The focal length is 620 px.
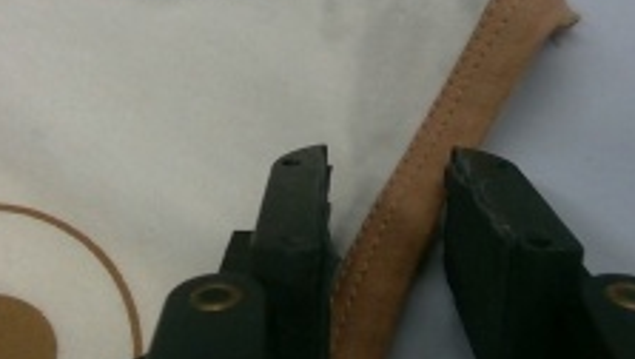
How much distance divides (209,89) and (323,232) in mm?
46

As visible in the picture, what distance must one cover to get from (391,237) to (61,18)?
0.09 m

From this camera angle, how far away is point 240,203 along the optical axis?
0.328 ft

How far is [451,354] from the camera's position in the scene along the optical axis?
0.09 metres

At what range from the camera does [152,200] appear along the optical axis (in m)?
0.10

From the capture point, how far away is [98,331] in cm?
9.4

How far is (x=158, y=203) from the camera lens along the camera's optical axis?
0.10 metres

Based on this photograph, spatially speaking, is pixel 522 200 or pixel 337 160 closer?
pixel 522 200

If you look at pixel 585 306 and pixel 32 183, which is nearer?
pixel 585 306

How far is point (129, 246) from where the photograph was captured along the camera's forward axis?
0.10 m

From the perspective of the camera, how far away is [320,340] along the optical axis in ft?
0.24

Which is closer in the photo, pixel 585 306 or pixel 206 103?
pixel 585 306

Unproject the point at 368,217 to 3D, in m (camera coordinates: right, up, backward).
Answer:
(0.008, -0.006, -0.093)

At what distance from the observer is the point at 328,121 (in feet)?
0.35

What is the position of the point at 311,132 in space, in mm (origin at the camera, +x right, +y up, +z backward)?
(-1, 8, -106)

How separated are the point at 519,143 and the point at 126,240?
66 mm

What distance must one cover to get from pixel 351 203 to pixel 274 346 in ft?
0.11

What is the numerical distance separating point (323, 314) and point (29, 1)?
0.11 meters

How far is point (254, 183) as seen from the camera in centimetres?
10.1

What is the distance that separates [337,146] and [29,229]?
51 millimetres

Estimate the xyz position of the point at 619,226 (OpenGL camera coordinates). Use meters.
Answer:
(0.054, -0.008, -0.108)
